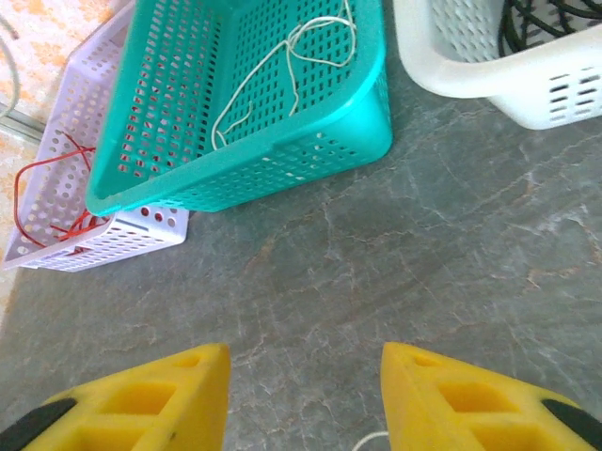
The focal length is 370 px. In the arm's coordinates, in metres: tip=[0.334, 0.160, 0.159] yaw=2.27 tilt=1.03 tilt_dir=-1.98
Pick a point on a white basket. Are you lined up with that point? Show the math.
White basket: pixel (439, 63)
Going straight down, the gripper lands at: (461, 373)
Gap right in the image ≈ 0.039 m, after correcting for the viewing angle (in raw pixels, the point is left of the landing spot)
Gap up in the image ≈ 0.111 m
Image right, in the arm's axes = (cos(yaw), sin(yaw)) = (cos(2.27), sin(2.27)) = (-0.644, 0.765)
Image up, in the arm's axes = (-sin(yaw), cos(yaw)) = (-0.765, -0.644)
Move = gap right × image right + gap up × image up = 0.039 × (-0.644, 0.765) + 0.111 × (-0.765, -0.644) = (-0.110, -0.042) m
Target = tip + move = (0.334, 0.160) + (-0.110, -0.042) = (0.224, 0.118) m
Length of the move = √((-0.110)² + (-0.042)²) = 0.118 m
Lined up (within 0.02 m)? 0.118 ≥ 0.02, so no
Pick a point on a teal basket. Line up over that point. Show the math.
Teal basket: pixel (191, 51)
Going straight down, the gripper lands at: (461, 373)
Gap right in the image ≈ -0.218 m
Gap up in the image ≈ 0.337 m
Image right, in the arm's axes = (cos(yaw), sin(yaw)) = (cos(2.27), sin(2.27)) = (-0.644, 0.765)
Image up, in the arm's axes = (-sin(yaw), cos(yaw)) = (-0.765, -0.644)
Move = gap right × image right + gap up × image up = -0.218 × (-0.644, 0.765) + 0.337 × (-0.765, -0.644) = (-0.117, -0.384) m
Target = tip + move = (0.334, 0.160) + (-0.117, -0.384) = (0.217, -0.224) m
Length of the move = √((-0.117)² + (-0.384)²) = 0.401 m
Lined up already (within 0.02 m)? 0.401 ≥ 0.02, so no
